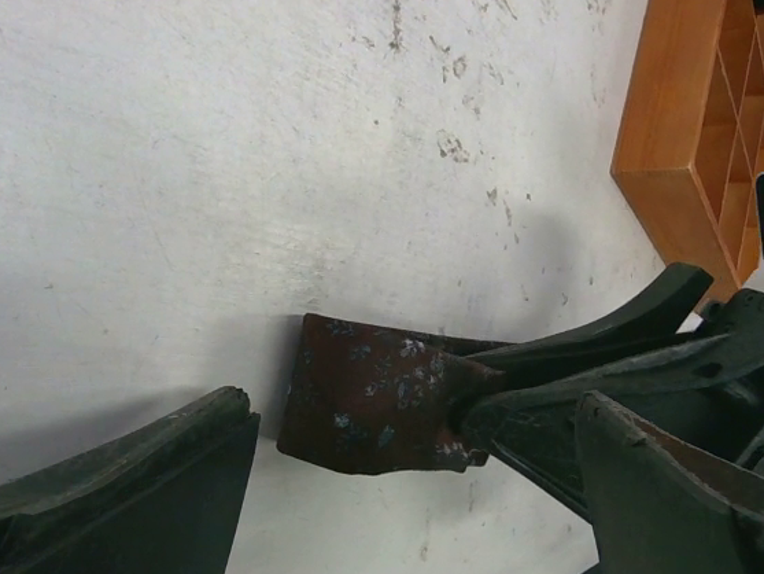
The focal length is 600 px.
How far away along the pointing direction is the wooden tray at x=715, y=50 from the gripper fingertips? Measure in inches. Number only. 10.8
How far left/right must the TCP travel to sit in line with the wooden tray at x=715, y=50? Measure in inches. 6.8 to the right
